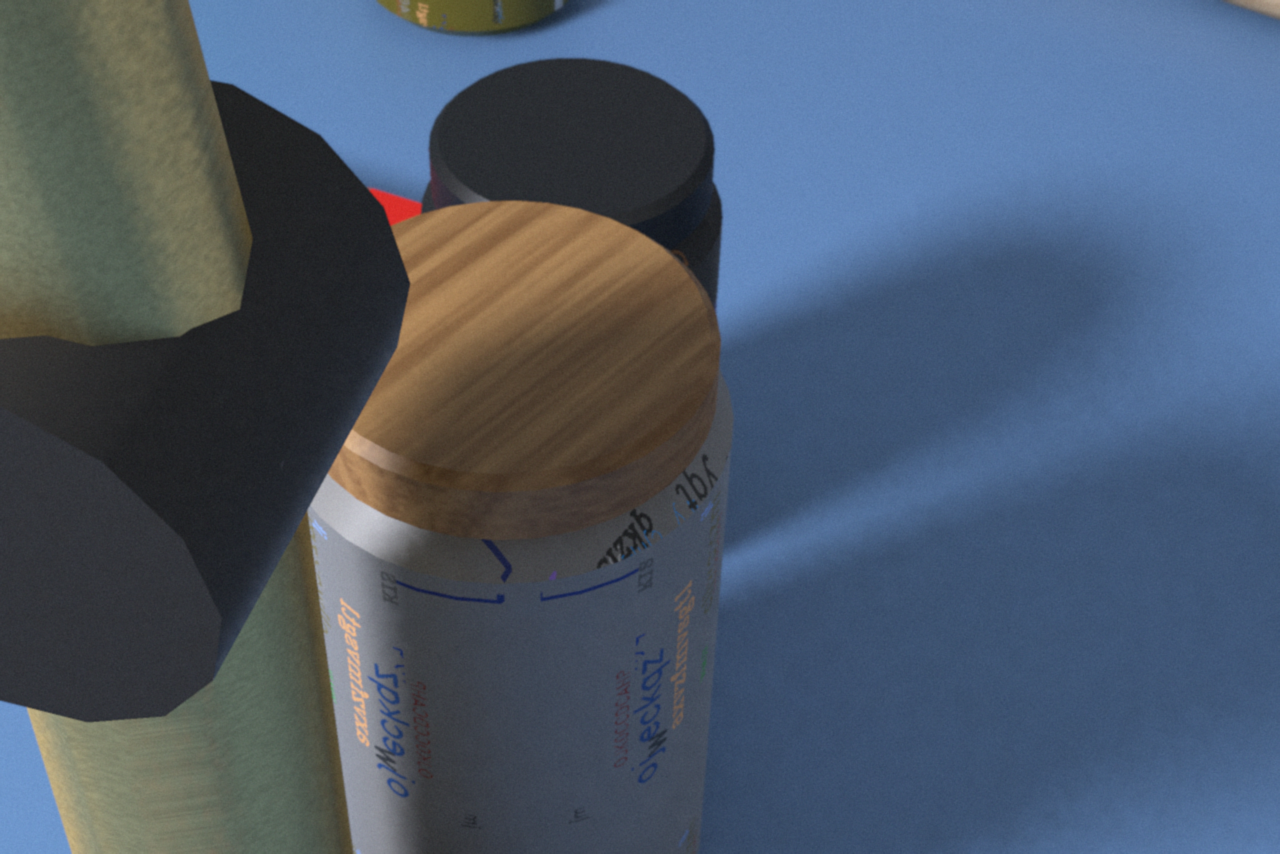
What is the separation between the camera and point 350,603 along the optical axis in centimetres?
33.8

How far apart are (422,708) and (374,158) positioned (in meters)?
0.296

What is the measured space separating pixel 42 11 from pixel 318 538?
154 mm

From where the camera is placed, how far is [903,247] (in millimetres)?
585

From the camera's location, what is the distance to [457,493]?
31.0cm

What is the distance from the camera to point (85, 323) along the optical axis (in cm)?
21.4

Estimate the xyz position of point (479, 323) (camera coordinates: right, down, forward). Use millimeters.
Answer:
(-27, -17, 334)

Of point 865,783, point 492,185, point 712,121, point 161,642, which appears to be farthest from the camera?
point 712,121

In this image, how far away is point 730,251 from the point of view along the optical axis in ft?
1.907

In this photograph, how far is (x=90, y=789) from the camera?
27.3 centimetres

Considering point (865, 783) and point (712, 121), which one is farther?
point (712, 121)

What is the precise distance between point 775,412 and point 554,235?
19.3 cm

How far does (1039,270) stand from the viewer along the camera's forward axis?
579mm

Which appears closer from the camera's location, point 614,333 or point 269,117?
point 269,117

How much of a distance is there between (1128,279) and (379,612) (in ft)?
1.030

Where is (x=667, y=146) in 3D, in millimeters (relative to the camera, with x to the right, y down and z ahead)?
(6, -59, 423)

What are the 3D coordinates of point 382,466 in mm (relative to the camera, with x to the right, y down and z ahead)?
(-40, 6, 312)

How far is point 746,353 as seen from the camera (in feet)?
1.805

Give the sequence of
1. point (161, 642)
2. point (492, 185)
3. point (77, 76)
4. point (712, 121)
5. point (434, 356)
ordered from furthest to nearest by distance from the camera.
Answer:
point (712, 121) > point (492, 185) > point (434, 356) > point (161, 642) > point (77, 76)

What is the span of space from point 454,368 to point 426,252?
3.0 cm

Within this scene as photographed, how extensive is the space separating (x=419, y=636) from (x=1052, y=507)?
22.9 cm

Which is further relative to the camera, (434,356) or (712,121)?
(712,121)

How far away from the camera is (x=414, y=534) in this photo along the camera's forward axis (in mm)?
321
